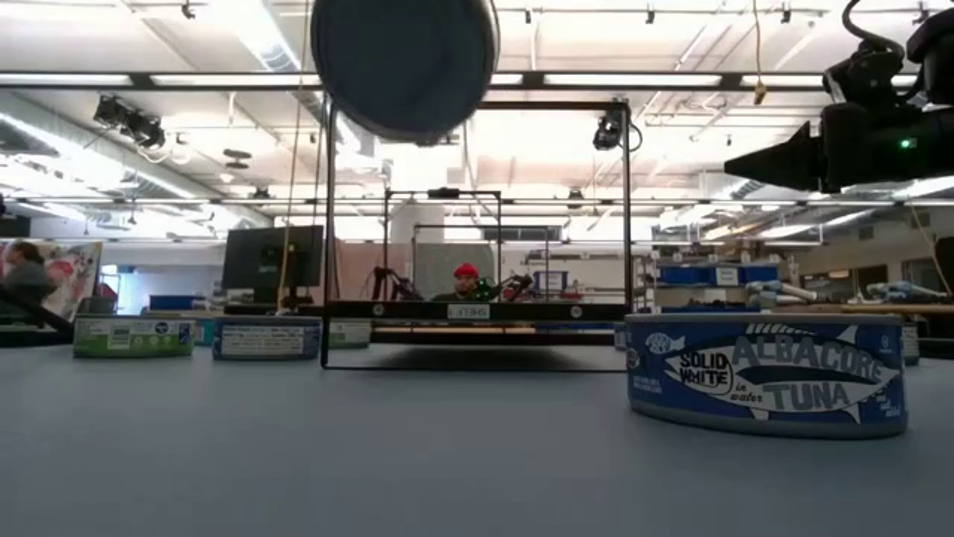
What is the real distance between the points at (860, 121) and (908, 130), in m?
0.079
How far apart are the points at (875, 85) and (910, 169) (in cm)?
7.5
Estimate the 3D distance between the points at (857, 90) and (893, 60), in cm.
2.9
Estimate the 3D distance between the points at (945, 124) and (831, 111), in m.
0.106
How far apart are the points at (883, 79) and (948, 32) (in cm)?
7.2
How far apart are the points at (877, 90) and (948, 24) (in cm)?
7.8
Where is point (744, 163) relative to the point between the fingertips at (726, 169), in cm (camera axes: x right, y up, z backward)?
0.8, 0.2, 1.8
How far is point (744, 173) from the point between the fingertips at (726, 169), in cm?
2.1
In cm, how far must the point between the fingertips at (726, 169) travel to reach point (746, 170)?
2.1
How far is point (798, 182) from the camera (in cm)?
44.0
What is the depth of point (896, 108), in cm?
40.2
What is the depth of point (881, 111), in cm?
40.4
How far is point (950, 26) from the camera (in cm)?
39.6
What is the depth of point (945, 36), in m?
0.398
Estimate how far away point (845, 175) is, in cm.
36.8
